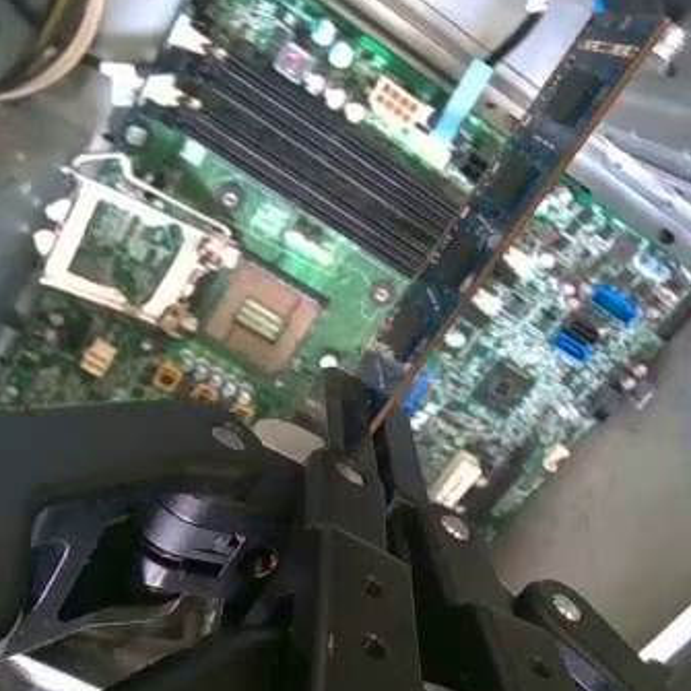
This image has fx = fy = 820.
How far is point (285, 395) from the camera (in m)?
0.38
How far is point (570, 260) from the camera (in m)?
0.35
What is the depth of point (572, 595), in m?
0.12
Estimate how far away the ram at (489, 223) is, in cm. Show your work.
True size ≈ 6.9 cm
Endpoints: (397, 357), (634, 14)
Size in the image = √((634 - 397)² + (357 - 14)²) = 417 px
Depth = focal length · true size / size in the image = 820 · 6.9 / 417 = 13.6 cm
